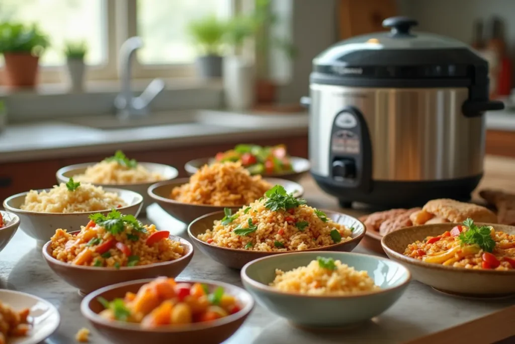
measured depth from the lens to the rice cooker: 1.55 m
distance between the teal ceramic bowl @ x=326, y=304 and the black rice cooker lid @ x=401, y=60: 0.57 m
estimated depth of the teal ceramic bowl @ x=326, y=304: 1.06 m
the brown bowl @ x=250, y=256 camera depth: 1.23 m
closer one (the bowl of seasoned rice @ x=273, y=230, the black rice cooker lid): the bowl of seasoned rice
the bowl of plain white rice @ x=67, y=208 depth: 1.35 m
